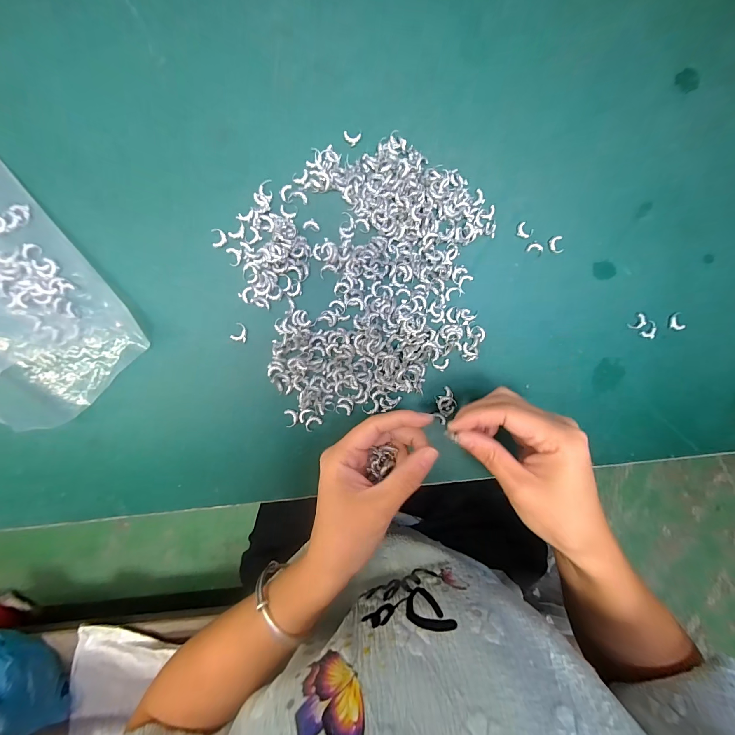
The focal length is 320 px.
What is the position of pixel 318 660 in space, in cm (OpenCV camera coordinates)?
(-3.0, 18.1, 19.9)

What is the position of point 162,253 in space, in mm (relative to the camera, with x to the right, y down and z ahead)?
(-169, -93, 265)

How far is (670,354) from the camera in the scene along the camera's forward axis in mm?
299

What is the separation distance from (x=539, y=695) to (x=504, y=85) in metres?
0.42

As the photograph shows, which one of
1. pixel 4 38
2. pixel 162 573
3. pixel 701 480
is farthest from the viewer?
pixel 701 480

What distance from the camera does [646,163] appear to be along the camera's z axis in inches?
11.20

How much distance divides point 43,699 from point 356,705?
1165mm

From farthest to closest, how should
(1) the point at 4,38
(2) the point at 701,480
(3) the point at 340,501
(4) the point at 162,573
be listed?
(2) the point at 701,480 → (4) the point at 162,573 → (1) the point at 4,38 → (3) the point at 340,501

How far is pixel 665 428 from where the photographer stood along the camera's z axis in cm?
29.8

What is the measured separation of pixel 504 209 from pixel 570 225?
0.06 meters

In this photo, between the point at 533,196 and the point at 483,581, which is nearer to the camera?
the point at 483,581

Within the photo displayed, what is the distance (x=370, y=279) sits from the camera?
0.27 m

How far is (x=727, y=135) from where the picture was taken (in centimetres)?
28.9

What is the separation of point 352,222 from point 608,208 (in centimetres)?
22.4

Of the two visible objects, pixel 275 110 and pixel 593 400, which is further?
pixel 593 400

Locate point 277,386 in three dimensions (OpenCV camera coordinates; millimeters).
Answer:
(-77, 16, 274)

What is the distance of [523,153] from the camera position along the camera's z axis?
0.892 ft

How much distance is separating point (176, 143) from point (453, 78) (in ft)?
0.76

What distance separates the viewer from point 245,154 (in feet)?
0.86

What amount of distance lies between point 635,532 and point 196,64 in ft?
5.13

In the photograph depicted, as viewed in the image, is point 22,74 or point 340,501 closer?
point 340,501

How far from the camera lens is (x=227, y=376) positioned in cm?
27.5

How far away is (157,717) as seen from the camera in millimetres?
240
